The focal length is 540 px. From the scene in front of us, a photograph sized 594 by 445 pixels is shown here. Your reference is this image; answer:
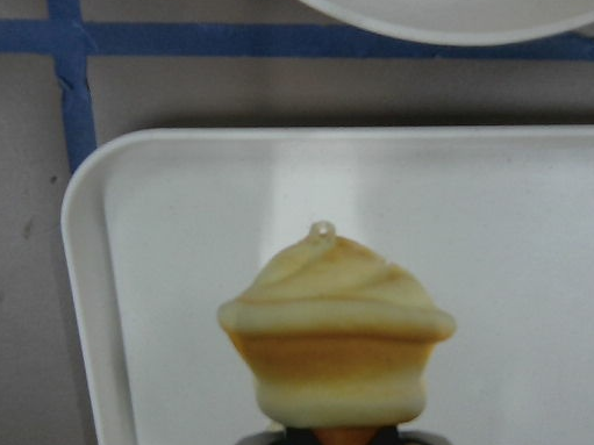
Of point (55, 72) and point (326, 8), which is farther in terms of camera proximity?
point (55, 72)

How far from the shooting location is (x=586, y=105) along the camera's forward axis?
0.181m

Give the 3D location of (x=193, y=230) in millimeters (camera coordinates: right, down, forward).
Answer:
(-36, 3, 190)

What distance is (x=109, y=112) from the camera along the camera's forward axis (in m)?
0.176

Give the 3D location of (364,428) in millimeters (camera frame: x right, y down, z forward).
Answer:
(15, 47, 124)

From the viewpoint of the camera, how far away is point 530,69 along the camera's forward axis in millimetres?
176

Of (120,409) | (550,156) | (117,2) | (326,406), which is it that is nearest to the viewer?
(326,406)

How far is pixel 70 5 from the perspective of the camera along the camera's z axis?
0.163 metres

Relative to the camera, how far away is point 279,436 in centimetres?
12.4

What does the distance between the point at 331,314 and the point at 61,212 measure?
0.118 m

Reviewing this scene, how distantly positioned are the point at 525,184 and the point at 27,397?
20.7cm

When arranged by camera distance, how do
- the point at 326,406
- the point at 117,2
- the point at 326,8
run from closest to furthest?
the point at 326,406 → the point at 326,8 → the point at 117,2

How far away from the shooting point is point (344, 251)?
13.0cm

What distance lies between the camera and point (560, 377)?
0.718 feet

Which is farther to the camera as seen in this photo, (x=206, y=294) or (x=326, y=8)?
(x=206, y=294)

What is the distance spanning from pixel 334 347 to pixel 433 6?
100 millimetres

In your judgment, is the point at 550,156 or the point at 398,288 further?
the point at 550,156

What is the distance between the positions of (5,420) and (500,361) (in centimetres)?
20.1

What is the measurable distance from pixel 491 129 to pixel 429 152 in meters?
0.021

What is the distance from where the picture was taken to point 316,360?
0.116 meters

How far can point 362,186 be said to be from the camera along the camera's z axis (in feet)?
0.611

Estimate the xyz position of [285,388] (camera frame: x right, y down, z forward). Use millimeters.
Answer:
(-3, 36, 117)
